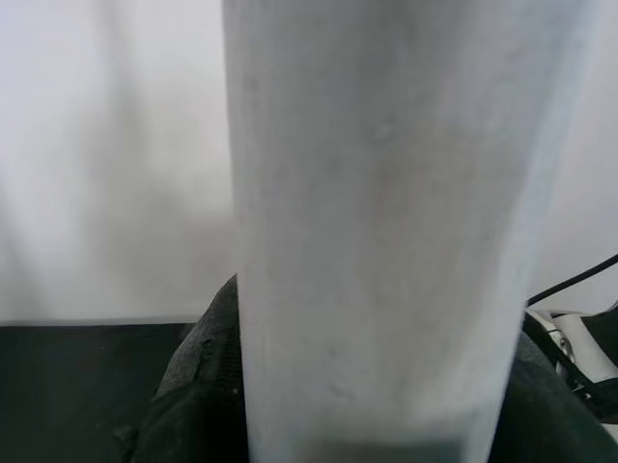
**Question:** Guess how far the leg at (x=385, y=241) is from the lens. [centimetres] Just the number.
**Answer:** 5.2

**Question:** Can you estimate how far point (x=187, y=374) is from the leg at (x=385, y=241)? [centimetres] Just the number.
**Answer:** 3.7

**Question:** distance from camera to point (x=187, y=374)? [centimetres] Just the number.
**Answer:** 6.1

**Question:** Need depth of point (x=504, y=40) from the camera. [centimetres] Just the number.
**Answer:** 4.9

